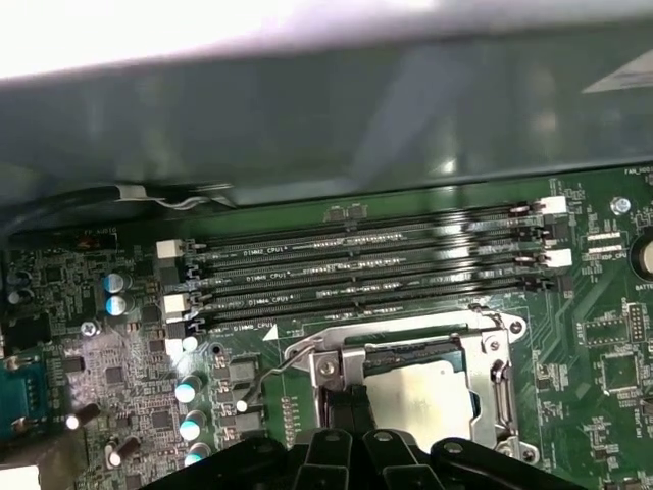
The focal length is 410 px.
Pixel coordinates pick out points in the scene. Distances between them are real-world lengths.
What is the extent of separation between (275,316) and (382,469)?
0.08 metres

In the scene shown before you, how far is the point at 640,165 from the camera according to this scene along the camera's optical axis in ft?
0.57

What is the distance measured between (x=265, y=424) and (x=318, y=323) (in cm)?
4.8

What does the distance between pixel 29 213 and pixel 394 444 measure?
11.3 centimetres

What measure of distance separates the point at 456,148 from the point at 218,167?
0.204ft

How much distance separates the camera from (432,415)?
165mm

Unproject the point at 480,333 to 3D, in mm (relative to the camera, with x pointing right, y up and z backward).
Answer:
(64, -35, -166)

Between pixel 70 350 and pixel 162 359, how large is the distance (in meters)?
0.04

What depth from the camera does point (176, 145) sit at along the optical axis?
84mm

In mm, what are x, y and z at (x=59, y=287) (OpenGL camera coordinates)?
(-108, -16, -164)

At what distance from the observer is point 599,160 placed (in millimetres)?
160

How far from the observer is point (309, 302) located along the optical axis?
167 mm

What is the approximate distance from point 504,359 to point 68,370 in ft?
0.59

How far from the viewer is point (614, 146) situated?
0.13m

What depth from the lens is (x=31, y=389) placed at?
0.518 feet

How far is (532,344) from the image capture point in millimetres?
173

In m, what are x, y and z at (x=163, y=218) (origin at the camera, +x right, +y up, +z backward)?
(-0.066, 0.012, -0.165)

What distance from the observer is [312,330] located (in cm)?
16.8
